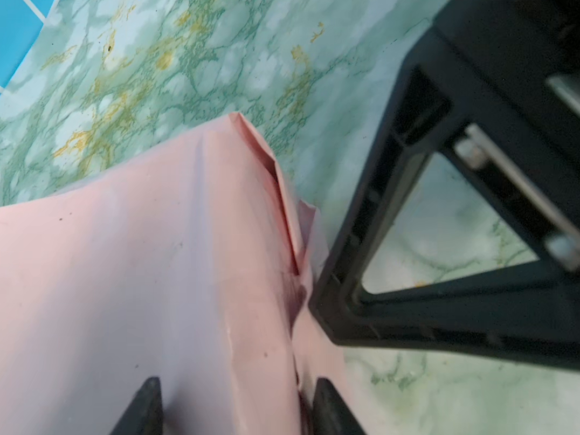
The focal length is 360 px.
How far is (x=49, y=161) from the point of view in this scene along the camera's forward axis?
0.804ft

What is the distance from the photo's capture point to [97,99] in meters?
0.250

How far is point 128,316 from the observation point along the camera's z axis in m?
0.104

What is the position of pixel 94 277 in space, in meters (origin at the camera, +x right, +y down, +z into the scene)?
(-0.065, 0.018, 0.112)

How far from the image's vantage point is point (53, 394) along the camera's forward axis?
0.338 feet

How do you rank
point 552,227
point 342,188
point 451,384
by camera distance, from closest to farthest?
point 552,227 < point 451,384 < point 342,188

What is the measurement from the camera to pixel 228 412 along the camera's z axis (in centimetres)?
8.3

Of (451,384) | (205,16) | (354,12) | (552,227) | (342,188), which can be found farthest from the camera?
(205,16)

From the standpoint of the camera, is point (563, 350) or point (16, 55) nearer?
point (563, 350)

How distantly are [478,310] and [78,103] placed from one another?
11.09 inches

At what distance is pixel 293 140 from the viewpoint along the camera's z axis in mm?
193

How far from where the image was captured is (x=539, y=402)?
139mm

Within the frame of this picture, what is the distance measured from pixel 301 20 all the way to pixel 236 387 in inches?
7.79

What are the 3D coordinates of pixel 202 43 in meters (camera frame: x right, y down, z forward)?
(-0.060, -0.112, 0.234)

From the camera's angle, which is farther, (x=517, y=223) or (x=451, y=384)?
(x=451, y=384)

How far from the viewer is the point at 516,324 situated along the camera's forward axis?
0.082m

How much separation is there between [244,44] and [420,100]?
182 mm

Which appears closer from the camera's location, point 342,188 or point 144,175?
point 144,175

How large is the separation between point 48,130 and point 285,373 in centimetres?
27.0

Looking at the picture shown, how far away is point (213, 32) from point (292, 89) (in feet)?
0.262

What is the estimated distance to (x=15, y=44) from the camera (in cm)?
32.2

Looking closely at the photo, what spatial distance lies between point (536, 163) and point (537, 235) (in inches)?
0.58

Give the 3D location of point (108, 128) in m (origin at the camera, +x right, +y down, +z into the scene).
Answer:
(-0.130, -0.060, 0.237)
